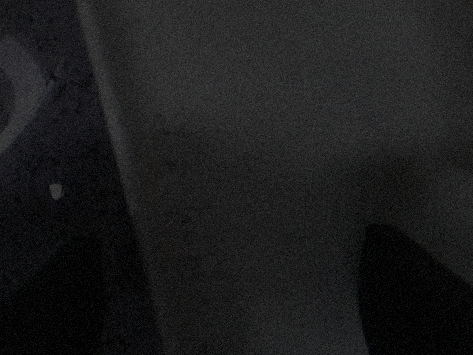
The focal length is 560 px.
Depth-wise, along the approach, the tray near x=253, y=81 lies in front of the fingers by 19 millimetres.
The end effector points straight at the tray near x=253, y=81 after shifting 5 millimetres right and 35 millimetres up.
